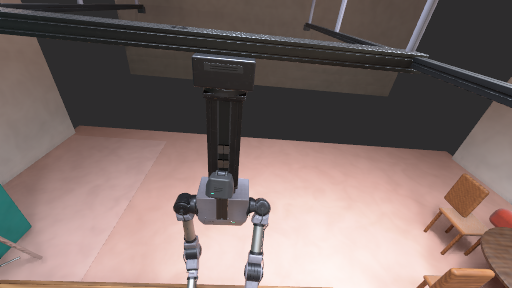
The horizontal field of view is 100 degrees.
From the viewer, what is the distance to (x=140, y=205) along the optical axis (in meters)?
3.088

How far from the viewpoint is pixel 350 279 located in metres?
2.499

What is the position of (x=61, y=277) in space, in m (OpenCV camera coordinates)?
(-2.023, 1.389, 2.233)

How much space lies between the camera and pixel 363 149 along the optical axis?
4.992m

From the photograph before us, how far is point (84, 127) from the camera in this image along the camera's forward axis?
465.3cm

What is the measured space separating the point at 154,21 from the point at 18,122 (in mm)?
5287

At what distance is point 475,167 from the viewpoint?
14.768 feet

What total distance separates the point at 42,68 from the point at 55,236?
2.873 meters

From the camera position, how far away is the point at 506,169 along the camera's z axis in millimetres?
3976

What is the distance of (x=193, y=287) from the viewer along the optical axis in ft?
4.081

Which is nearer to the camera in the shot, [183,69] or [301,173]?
[301,173]

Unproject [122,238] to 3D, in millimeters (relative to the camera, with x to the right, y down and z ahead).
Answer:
(-1650, 1168, 2652)

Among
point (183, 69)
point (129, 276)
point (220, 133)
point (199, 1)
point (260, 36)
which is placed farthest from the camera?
point (183, 69)

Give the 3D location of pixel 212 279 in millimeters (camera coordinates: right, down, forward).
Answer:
(-478, 1489, 2359)

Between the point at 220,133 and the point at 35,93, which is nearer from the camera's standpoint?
the point at 220,133

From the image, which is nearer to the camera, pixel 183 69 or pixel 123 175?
pixel 123 175

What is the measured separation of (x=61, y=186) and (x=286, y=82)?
23.455 feet

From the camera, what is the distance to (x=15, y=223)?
2.453 meters

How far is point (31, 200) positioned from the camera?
2.978 m

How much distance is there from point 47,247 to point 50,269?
1.042 ft

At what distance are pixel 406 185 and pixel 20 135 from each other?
6.605m

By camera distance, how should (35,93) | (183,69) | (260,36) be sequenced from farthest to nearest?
(183,69) > (35,93) > (260,36)

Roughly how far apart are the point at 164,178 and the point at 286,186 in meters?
2.066
